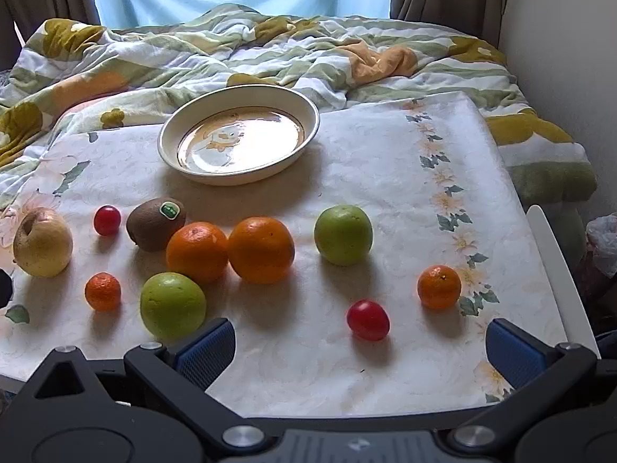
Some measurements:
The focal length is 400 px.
The tomato @ x=367, y=320 or the empty cream bowl @ x=239, y=141: which one is nearer the camera? Return JSON. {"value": "tomato"}
Jaw opening for the tomato @ x=367, y=320? Measure in inches. Return JSON. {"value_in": 1.2}
